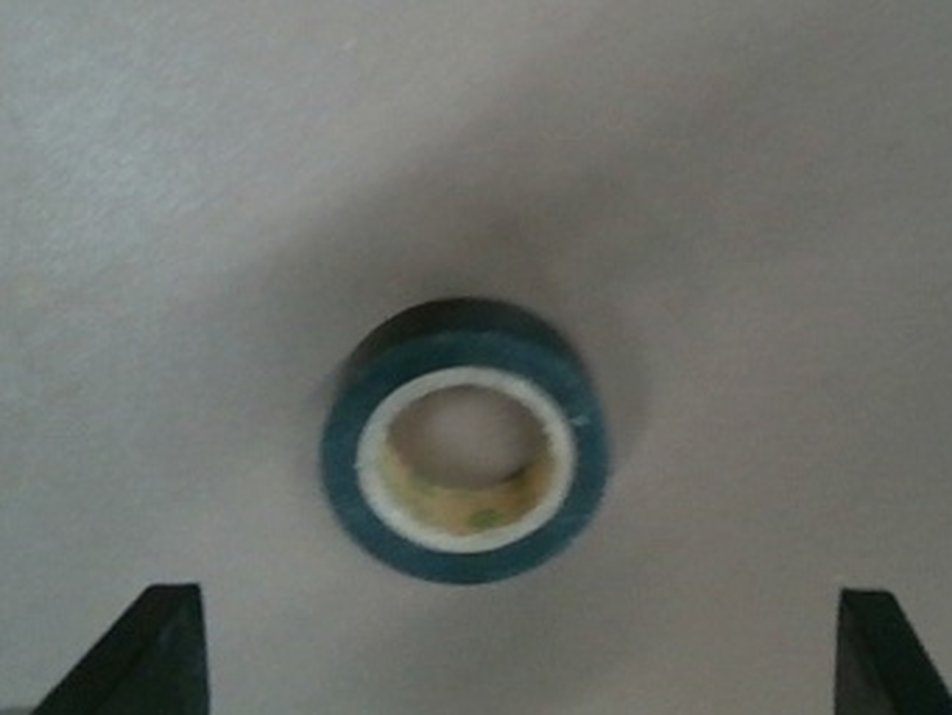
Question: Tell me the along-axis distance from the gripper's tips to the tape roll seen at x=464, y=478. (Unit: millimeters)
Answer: Around 56 mm.

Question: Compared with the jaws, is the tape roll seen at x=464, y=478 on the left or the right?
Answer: Left.

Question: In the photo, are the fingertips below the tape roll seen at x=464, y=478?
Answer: Yes.

